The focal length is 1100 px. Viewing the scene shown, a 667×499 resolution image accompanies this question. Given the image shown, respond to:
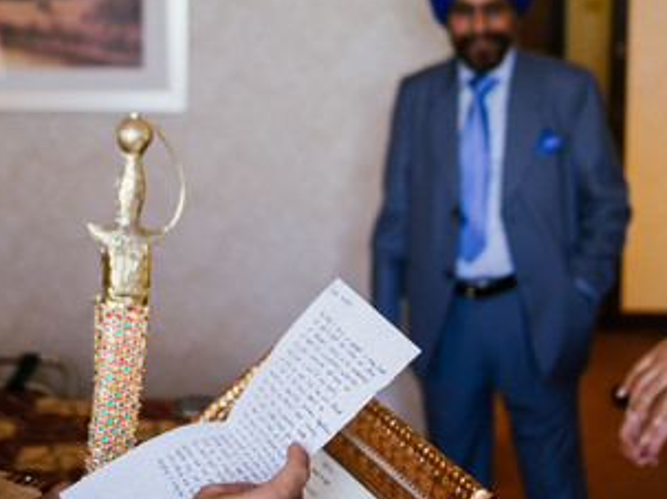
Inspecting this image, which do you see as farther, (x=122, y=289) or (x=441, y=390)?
(x=441, y=390)

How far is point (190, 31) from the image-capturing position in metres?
4.06

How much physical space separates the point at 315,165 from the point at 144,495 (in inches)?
117

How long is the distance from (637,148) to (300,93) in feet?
11.3

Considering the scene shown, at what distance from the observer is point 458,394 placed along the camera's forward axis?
3.38 meters

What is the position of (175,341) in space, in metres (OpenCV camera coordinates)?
(-0.61, 0.36, 4.27)

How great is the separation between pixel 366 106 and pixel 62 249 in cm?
128

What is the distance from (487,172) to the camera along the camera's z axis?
11.1 ft

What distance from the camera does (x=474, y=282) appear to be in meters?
3.35

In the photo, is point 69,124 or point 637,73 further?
point 637,73

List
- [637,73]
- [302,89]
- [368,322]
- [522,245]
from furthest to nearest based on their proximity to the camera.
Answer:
[637,73] → [302,89] → [522,245] → [368,322]

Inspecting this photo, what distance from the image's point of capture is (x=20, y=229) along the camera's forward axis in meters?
4.18

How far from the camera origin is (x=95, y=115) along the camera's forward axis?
4.13 metres

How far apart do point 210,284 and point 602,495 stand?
1736mm

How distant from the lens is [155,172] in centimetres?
408

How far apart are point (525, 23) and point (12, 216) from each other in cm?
419

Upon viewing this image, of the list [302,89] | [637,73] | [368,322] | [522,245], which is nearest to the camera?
[368,322]

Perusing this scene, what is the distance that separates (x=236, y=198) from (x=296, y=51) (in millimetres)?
601

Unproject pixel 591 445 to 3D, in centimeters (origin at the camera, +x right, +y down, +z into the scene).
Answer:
(114, 86, 504)

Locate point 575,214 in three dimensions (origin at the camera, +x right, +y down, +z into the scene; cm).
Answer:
(72, -11, 335)

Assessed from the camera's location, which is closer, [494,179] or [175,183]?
[494,179]

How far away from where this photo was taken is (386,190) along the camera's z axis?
3.57 meters

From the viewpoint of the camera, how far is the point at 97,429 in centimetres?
136
